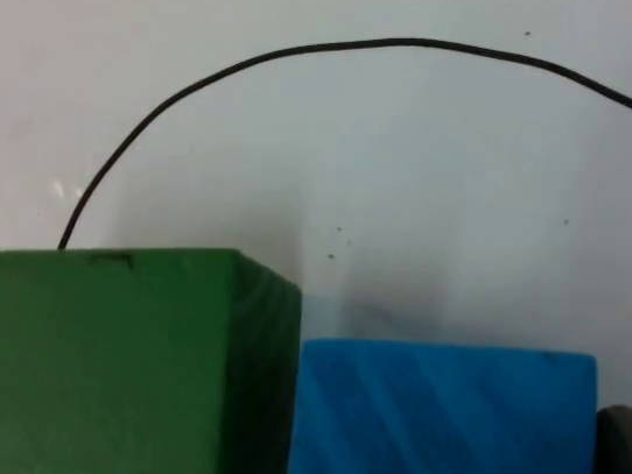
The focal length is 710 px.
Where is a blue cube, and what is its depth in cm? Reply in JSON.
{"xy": [443, 431], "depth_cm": 11.6}
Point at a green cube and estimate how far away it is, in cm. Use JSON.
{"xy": [127, 384], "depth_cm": 12.5}
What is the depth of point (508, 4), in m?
0.184
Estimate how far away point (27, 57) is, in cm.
20.3
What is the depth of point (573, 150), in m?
0.174
